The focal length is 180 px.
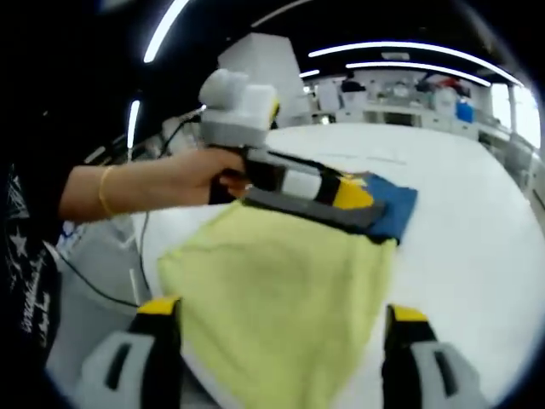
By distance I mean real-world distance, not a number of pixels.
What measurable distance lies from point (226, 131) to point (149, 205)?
0.356ft

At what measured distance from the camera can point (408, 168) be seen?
34.4 cm

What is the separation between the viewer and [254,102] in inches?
5.09

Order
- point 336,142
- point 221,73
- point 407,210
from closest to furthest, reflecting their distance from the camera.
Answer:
point 221,73, point 407,210, point 336,142

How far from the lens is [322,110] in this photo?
2168 millimetres

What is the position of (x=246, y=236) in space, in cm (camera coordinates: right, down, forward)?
(-5.5, 2.6, 29.3)

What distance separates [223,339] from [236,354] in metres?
0.024

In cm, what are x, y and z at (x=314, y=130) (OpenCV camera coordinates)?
(20.4, -53.0, 94.1)

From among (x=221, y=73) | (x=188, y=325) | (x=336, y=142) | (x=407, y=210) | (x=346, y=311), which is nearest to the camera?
(x=221, y=73)

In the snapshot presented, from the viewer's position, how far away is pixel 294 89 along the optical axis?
8.545 feet

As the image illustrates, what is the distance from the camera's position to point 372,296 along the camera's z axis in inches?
5.97

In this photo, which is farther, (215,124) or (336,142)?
(336,142)

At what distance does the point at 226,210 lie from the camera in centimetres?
37.3

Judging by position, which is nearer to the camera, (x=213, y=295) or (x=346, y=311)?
(x=346, y=311)

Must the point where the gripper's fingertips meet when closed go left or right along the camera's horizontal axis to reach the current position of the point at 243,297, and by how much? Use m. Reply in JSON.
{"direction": "left", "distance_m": 0.055}

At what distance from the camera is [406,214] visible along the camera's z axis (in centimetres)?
21.4

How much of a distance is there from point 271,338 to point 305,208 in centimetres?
21.4

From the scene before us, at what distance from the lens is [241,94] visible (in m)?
0.123

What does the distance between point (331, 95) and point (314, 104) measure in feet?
1.260

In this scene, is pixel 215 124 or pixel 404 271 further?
pixel 404 271

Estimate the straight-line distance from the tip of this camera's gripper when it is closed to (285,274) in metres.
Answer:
0.084

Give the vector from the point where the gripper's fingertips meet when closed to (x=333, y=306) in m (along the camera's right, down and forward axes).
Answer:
(0.042, 0.030, 0.032)

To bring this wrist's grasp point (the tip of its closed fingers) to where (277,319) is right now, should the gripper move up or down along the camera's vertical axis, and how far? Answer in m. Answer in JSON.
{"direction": "down", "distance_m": 0.047}

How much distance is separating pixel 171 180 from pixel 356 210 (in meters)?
0.252

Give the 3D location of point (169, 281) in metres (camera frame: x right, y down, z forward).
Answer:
(-0.185, 0.102, 0.247)

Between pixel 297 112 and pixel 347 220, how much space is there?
2.814m

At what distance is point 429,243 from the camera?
0.578ft
